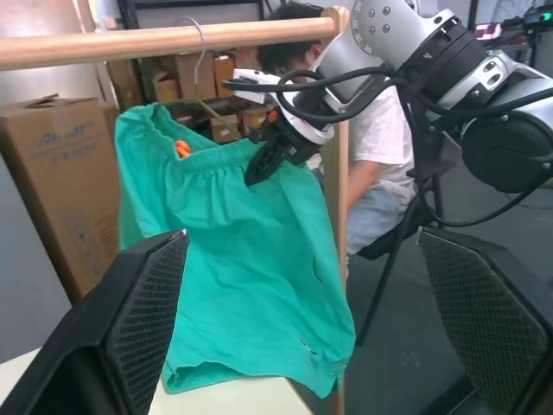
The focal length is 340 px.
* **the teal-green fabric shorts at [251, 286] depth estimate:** 40.7 cm
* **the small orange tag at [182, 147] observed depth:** 40.3 cm
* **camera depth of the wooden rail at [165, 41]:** 36.5 cm
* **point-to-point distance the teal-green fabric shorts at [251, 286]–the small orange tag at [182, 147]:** 18.5 cm
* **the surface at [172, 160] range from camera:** 39.8 cm
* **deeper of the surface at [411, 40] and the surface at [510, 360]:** the surface at [411, 40]
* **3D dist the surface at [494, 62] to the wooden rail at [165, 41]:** 31.4 cm
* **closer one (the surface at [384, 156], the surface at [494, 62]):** the surface at [494, 62]
